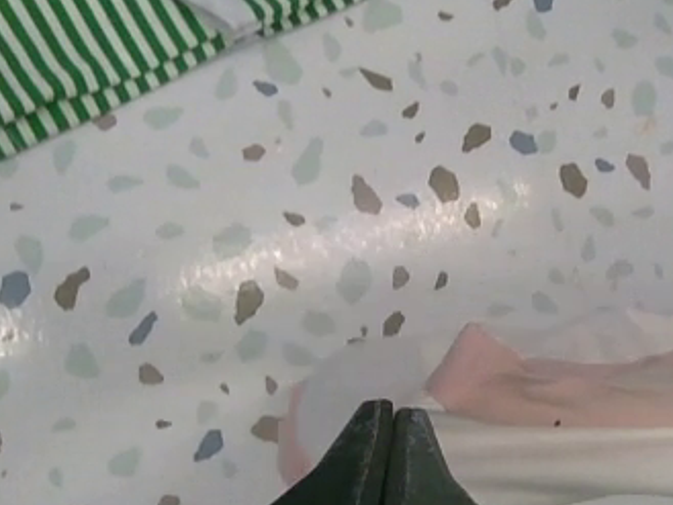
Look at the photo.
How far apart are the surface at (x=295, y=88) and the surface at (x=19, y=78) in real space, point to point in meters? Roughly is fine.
0.12 meters.
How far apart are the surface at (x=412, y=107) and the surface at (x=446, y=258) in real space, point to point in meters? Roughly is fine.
0.08 meters.
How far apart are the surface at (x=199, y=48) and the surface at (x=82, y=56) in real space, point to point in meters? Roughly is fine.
0.05 meters.
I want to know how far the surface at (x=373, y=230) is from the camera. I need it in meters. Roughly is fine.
0.38 meters.
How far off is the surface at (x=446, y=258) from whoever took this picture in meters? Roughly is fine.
0.39 meters.
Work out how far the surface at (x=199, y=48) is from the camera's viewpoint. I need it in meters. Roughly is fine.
0.37 meters.
